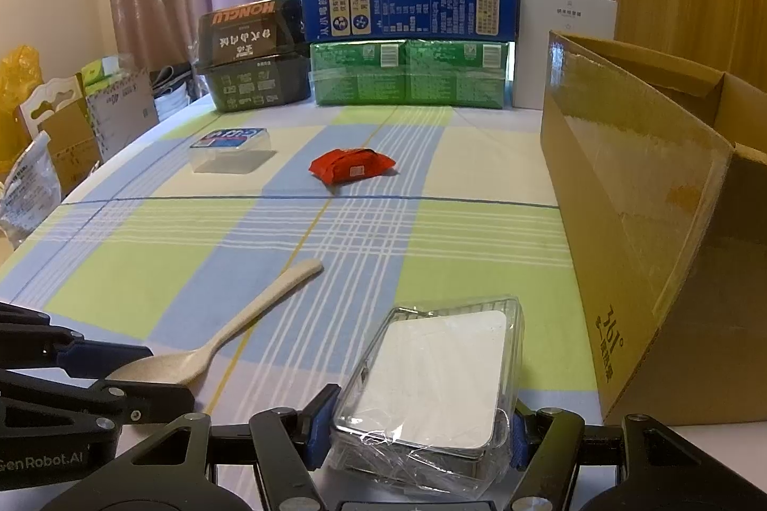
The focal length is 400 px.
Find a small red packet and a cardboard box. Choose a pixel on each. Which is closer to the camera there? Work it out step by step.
Small red packet: pixel (338, 166), depth ≈ 31.0 cm
Cardboard box: pixel (700, 197), depth ≈ 8.7 cm
Comparison: 8.7 < 31.0
Answer: cardboard box
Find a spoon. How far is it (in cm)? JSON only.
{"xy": [179, 367], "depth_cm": 17.6}
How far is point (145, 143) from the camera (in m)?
0.47
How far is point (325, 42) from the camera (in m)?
0.44
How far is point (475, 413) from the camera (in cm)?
11.0
